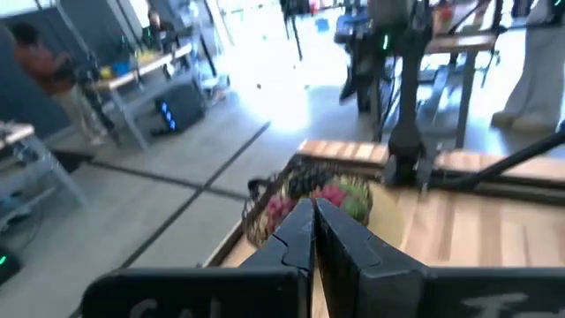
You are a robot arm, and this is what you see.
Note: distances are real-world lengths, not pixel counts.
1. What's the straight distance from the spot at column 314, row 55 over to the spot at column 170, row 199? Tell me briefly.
About 3.43 m apart.
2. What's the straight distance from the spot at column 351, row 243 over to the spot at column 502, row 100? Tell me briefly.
About 3.29 m apart.
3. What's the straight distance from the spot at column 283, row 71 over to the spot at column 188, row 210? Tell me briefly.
About 3.19 m apart.
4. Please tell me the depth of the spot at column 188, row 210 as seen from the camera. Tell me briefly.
Somewhere near 2.30 m.
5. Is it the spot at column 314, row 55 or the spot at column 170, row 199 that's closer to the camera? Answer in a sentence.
Pretty sure it's the spot at column 170, row 199.
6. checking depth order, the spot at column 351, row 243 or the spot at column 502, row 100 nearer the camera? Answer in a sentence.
That's the spot at column 351, row 243.
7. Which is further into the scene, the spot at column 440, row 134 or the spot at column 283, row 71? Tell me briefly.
Looks like the spot at column 283, row 71.
